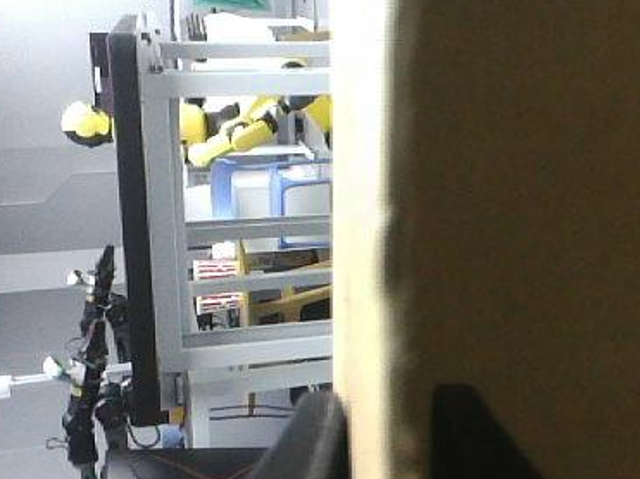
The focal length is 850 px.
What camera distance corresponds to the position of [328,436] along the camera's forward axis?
0.329 feet

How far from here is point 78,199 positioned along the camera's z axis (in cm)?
492.2

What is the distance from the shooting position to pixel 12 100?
4668 mm

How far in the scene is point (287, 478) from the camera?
9.1 cm

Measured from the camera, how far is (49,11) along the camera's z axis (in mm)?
4573
